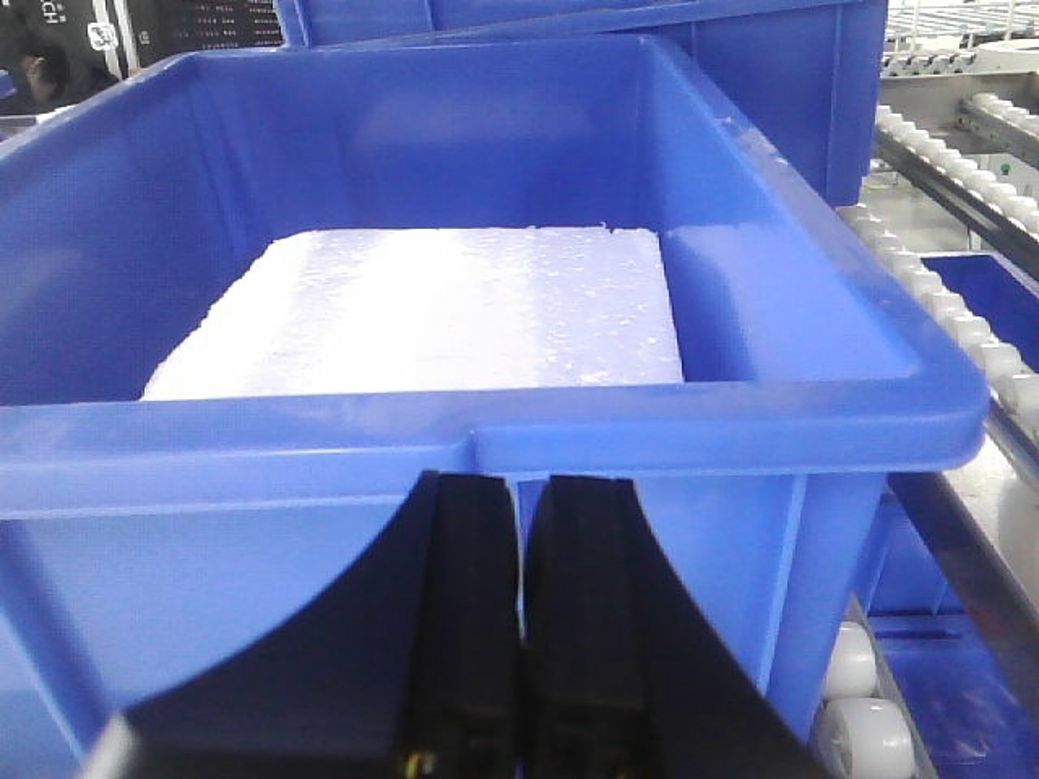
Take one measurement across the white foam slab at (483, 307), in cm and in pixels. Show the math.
Physical span ≈ 24.5 cm
Edge pixels: (205, 316), (670, 301)
Apparent span = √((670 − 205)² + (316 − 301)²) = 465 px
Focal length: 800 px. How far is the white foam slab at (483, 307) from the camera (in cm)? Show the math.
Distance from the camera = focal length × physical span / apparent span = 800 × 24.5 / 465 = 42.2 cm
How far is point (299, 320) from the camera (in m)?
0.42
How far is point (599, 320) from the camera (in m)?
0.40
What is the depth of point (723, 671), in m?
0.08
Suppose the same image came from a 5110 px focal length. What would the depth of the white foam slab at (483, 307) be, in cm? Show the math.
Distance from the camera = focal length × physical span / apparent span = 5110 × 24.5 / 465 = 269.2 cm
